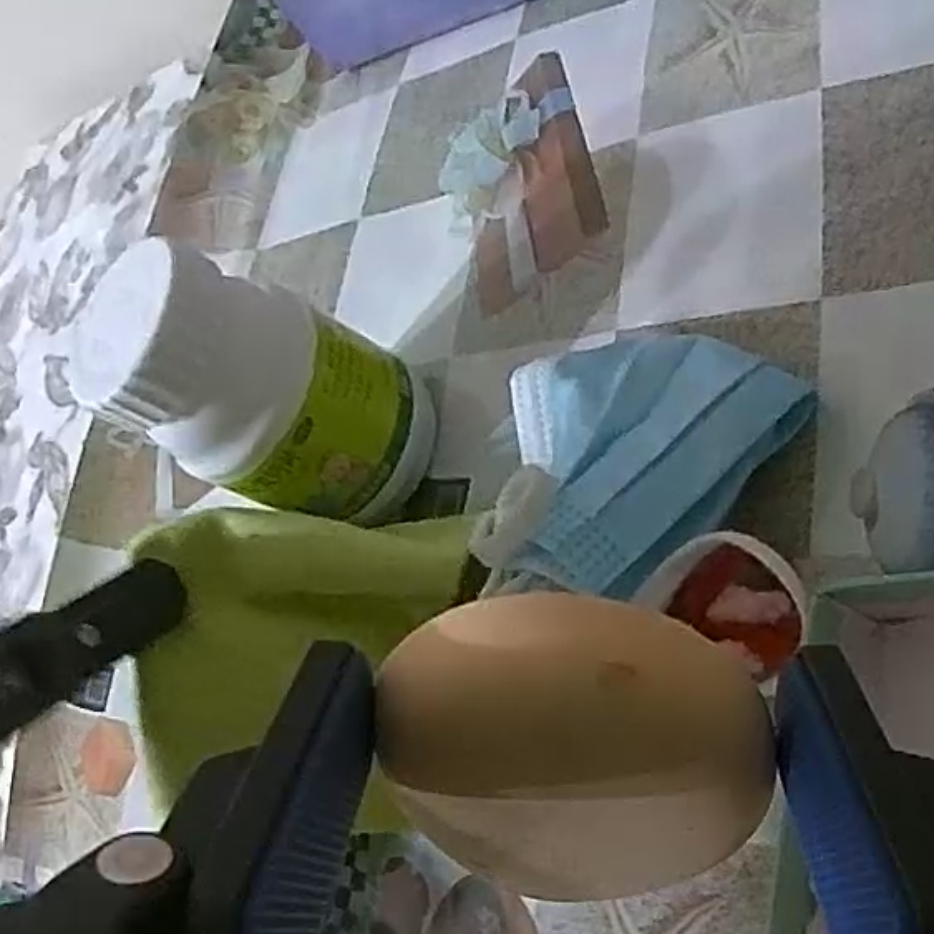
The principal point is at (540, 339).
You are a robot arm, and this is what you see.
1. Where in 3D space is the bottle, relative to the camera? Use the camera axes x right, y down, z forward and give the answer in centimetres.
(-7.7, 0.1, 25.5)
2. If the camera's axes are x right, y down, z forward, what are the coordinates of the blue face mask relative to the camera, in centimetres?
(1.9, 0.7, 22.2)
